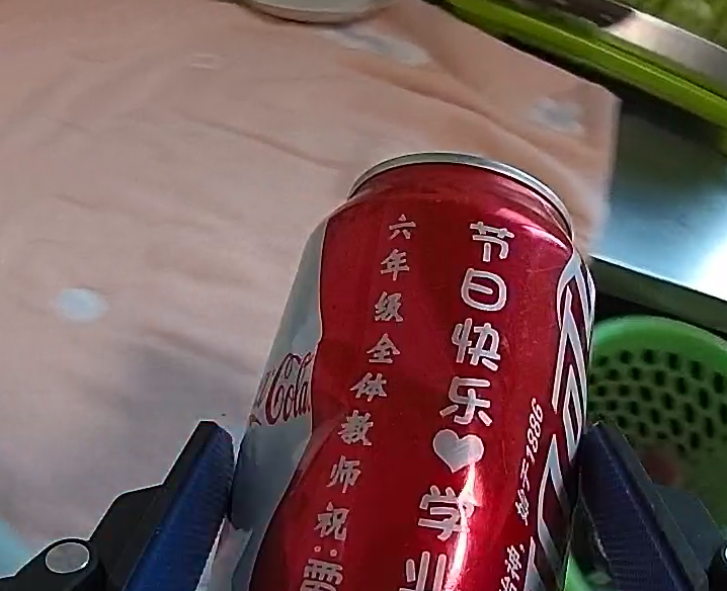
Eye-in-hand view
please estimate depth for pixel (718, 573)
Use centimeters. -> 6.7 centimeters
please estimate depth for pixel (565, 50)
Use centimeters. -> 49.9 centimeters
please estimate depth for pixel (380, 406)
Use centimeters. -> 9.5 centimeters
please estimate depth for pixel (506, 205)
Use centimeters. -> 11.5 centimeters
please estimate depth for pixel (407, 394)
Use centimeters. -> 9.5 centimeters
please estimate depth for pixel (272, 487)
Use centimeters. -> 9.6 centimeters
